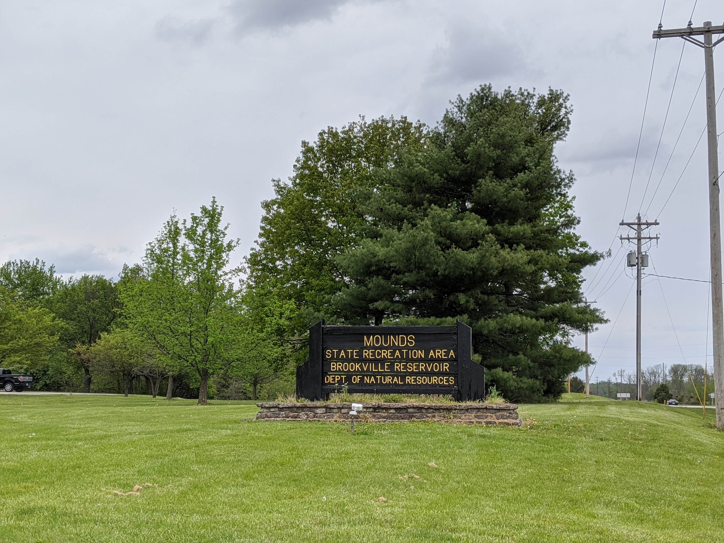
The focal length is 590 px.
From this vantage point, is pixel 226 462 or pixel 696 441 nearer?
pixel 226 462

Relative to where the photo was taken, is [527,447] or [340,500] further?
[527,447]

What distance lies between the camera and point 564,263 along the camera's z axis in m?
24.0

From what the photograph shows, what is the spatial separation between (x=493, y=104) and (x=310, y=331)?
62.4 feet

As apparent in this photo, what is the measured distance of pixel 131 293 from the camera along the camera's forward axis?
30.2 m

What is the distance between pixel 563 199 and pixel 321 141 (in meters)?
14.9

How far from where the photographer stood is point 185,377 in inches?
1970

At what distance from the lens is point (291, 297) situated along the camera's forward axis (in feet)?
102

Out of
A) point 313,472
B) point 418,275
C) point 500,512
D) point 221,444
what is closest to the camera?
point 500,512

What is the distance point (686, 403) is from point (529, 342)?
4023cm

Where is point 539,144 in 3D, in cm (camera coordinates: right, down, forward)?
(753, -540, 2503)

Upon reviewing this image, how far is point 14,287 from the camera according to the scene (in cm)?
6122

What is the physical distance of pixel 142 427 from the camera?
38.4 feet

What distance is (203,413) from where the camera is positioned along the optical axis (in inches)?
633

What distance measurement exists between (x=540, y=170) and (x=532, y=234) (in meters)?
3.01

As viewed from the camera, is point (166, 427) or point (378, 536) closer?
point (378, 536)

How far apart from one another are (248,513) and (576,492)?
383 centimetres

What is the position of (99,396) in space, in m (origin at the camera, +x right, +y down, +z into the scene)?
(-18.20, 8.67, 40.88)

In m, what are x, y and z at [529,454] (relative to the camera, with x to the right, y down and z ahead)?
(2.59, 2.83, 9.12)

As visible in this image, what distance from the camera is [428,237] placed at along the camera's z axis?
21.0 meters

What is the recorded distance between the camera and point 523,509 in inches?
239

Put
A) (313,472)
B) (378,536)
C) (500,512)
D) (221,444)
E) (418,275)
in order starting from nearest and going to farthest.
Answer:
(378,536) < (500,512) < (313,472) < (221,444) < (418,275)

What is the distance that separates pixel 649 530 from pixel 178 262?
25.7 metres
